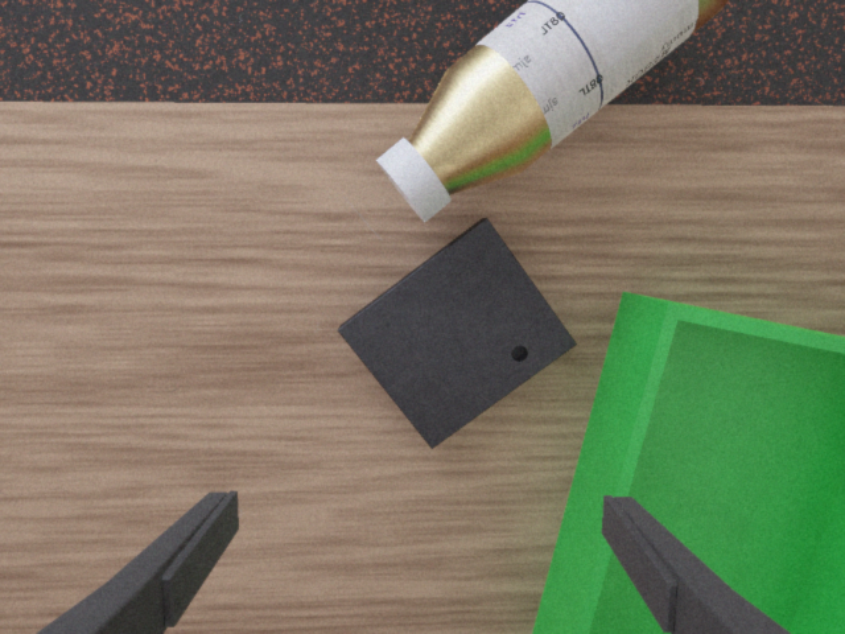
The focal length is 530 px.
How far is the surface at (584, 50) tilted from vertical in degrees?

81

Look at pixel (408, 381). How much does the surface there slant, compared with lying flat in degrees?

0

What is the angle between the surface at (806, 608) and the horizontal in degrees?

89

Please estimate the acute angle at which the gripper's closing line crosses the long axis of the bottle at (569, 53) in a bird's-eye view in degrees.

39

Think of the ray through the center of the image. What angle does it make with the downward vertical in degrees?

10

